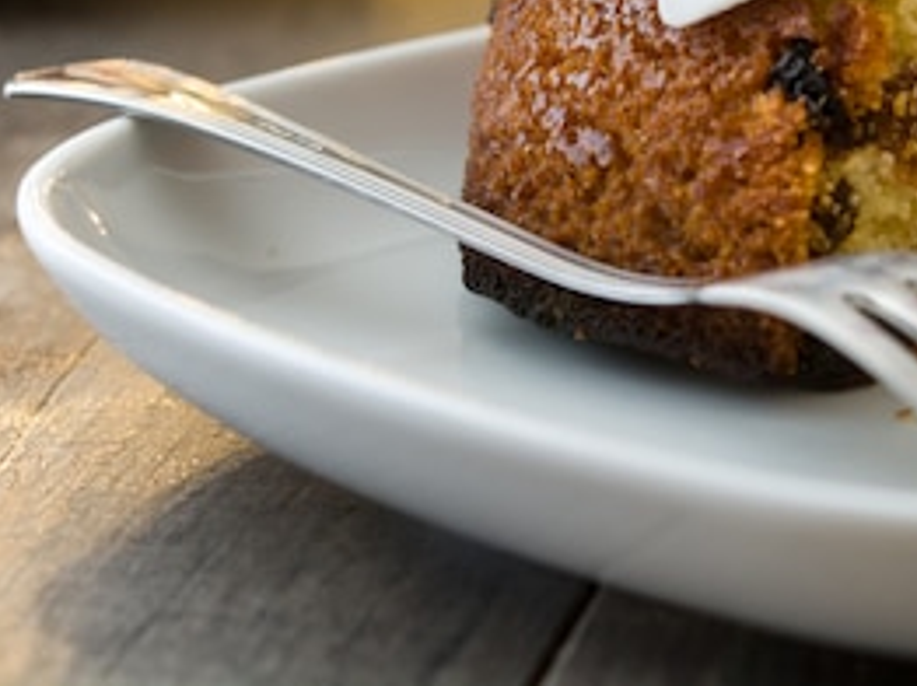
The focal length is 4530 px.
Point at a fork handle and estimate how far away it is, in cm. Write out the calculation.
Pixel: (334, 169)
Edges: (12, 78), (691, 302)
Apparent size = √((691 - 12)² + (302 - 78)²) = 715 px
Real size ≈ 6.6 cm
Depth = focal length × real size / apparent size = 4530 × 6.6 / 715 = 41.8 cm
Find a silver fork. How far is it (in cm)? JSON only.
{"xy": [834, 292], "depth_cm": 37.2}
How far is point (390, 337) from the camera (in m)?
0.407
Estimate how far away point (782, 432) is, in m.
0.388
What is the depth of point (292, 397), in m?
0.355
